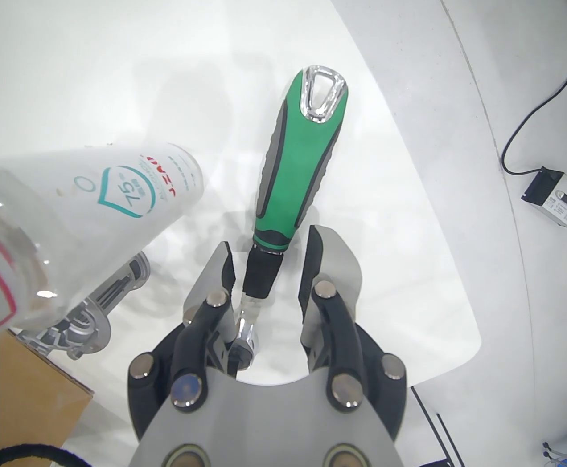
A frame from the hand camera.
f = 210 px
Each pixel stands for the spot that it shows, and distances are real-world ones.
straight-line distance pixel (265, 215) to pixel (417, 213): 9.6 centimetres
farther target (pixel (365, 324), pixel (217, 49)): pixel (365, 324)
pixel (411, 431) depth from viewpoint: 129.4 centimetres
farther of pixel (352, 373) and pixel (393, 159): pixel (393, 159)
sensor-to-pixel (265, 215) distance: 10.9 centimetres
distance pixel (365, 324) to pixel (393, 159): 12.7 centimetres
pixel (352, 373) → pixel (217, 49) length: 14.3 centimetres
